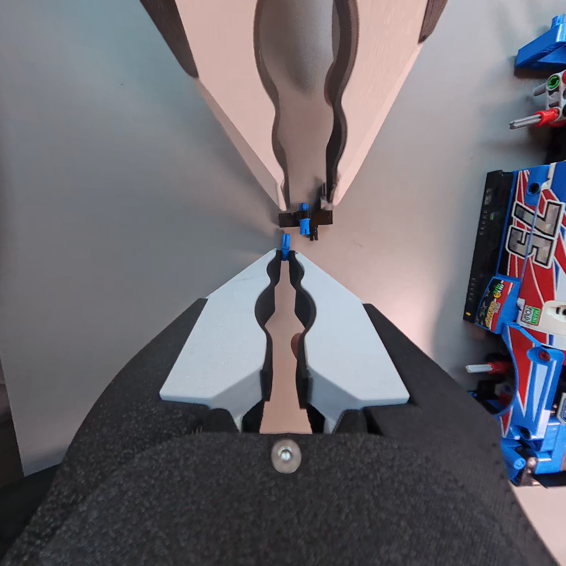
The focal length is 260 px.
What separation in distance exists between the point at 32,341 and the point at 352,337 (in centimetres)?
18.1

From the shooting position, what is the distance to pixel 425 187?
153 mm

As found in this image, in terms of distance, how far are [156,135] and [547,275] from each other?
22.0cm

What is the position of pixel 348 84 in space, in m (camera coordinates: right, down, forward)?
(0.021, -0.064, 0.080)

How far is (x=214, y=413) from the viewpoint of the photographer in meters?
0.06

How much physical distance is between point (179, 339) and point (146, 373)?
0.042ft

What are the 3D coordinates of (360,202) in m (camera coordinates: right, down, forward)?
(0.047, -0.048, 0.152)

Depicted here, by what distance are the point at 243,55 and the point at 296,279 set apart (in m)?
0.09

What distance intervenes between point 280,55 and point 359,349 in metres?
0.15

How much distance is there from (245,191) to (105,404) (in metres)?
0.12

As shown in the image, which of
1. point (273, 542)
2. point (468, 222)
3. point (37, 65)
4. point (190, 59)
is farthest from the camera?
point (468, 222)

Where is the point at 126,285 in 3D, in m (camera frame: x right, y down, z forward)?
(-0.090, 0.001, 0.150)

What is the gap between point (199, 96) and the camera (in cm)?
13.1

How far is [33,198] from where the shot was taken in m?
0.14

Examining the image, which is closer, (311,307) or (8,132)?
(311,307)

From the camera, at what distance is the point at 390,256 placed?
0.530 ft

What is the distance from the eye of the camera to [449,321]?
0.18 meters

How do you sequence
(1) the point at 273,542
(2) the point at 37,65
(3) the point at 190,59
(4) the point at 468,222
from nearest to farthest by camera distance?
1. (1) the point at 273,542
2. (3) the point at 190,59
3. (2) the point at 37,65
4. (4) the point at 468,222

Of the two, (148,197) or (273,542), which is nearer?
(273,542)

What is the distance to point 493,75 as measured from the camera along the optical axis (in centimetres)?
14.1

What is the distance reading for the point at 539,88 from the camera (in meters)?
0.14

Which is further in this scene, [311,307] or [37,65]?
[37,65]

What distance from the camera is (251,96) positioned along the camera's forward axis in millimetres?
81
